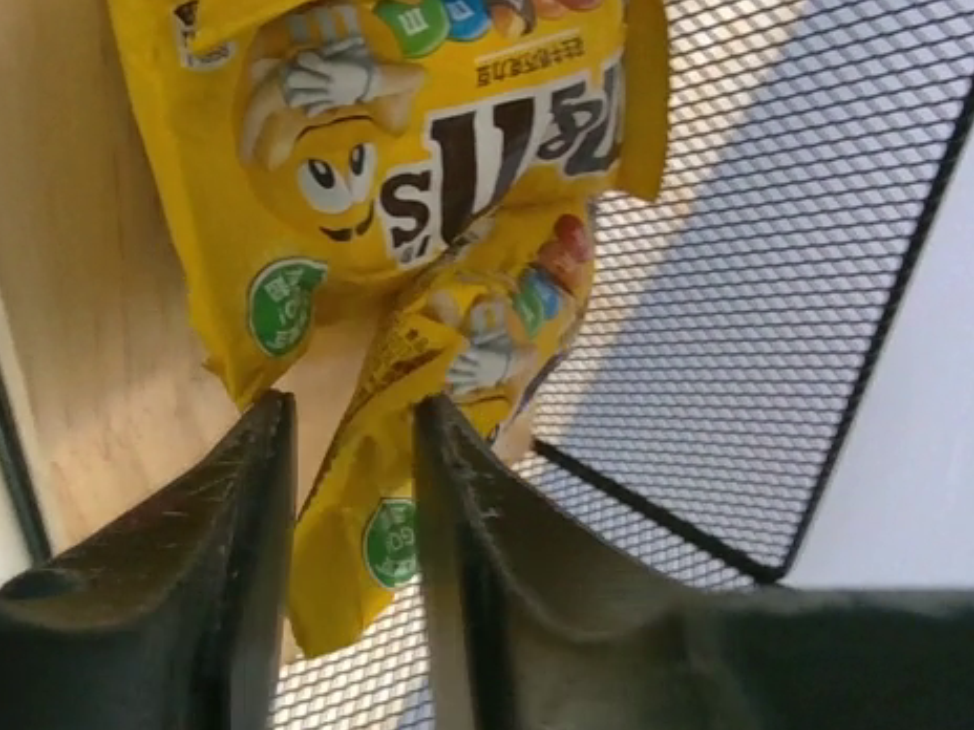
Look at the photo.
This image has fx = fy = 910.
Prompt: I need to line up with the yellow candy bag at (479, 330). How far sideways?
Response: 0.022 metres to the right.

Prompt: Where along the depth axis is the yellow candy bag at (479, 330), counting from the camera?
Response: 0.163 metres.

